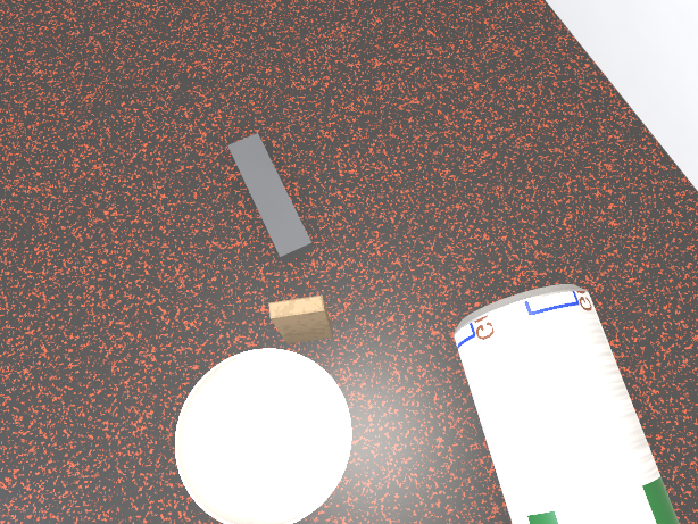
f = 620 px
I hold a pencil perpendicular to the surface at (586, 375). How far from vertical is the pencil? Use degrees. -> 15
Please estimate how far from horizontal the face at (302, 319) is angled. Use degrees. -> 90
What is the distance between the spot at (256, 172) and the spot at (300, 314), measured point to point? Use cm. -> 10.8
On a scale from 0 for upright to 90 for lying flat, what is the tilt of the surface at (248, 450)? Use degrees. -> 90
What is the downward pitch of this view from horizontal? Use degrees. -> 70
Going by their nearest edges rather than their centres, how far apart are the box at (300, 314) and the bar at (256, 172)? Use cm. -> 3.8
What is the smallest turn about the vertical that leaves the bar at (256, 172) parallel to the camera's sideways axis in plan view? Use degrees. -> 65
